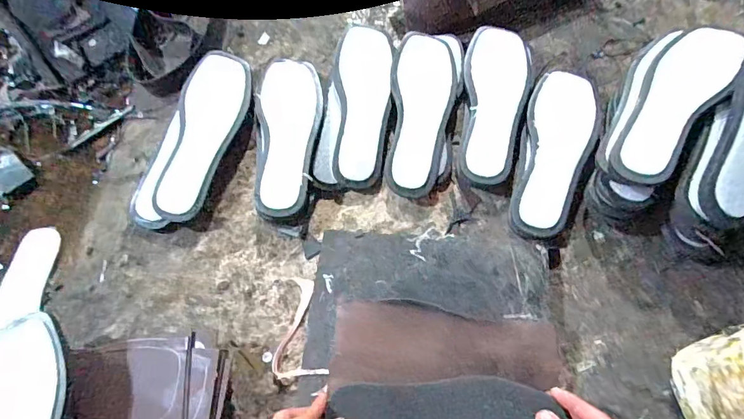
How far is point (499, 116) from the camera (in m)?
0.57
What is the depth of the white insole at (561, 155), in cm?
55.6
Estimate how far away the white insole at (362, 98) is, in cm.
59.1
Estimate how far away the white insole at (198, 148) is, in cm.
56.6
